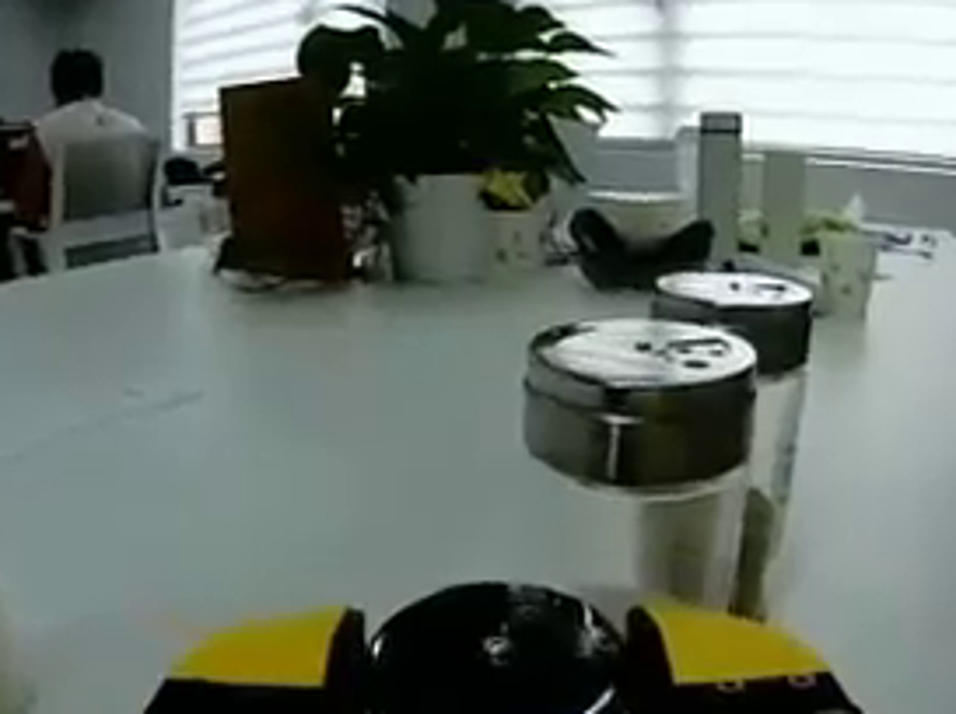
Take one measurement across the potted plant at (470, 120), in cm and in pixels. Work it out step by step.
Actual span ~ 29.6 cm
Opposite edges: (340, 171), (575, 79)
Span in pixels = sqrt((575 - 340)**2 + (171 - 79)**2) = 252 px
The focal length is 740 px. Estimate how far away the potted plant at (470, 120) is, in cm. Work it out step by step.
Distance from the camera = focal length * actual span / span in pixels = 740 * 29.6 / 252 = 86.9 cm
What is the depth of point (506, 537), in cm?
30.5
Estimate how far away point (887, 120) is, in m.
1.99
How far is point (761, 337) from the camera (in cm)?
21.0
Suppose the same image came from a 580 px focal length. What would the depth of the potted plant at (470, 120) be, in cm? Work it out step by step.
Distance from the camera = focal length * actual span / span in pixels = 580 * 29.6 / 252 = 68.1 cm
